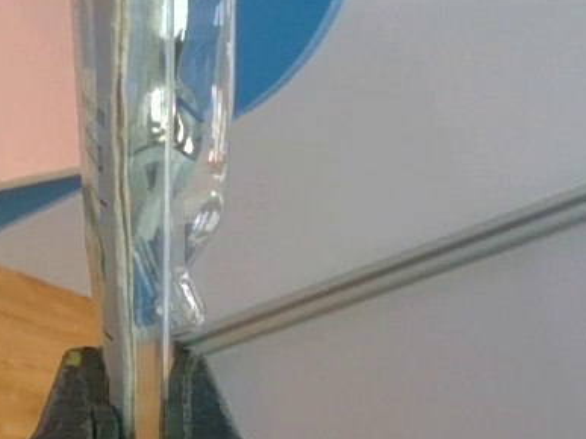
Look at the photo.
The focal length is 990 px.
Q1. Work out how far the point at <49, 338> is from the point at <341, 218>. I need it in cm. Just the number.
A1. 32.4

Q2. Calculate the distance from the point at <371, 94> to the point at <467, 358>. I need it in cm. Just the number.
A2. 36.9

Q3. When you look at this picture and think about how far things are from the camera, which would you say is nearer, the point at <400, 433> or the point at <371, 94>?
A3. point at <371, 94>

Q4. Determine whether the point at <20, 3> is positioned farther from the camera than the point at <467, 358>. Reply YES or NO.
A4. NO

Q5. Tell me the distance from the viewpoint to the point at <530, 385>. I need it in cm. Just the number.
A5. 103.9

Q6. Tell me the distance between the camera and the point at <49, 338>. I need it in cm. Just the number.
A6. 97.3

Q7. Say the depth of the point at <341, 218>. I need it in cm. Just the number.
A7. 103.5

